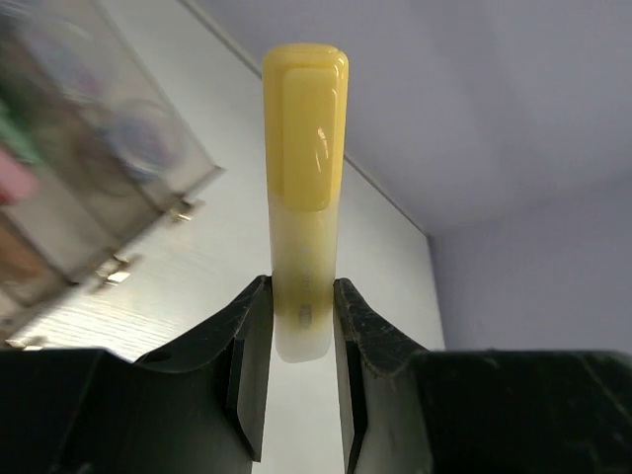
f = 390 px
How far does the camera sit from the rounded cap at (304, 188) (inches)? 4.6
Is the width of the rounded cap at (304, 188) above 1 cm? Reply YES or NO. YES.
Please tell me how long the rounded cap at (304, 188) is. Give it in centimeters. 4.7
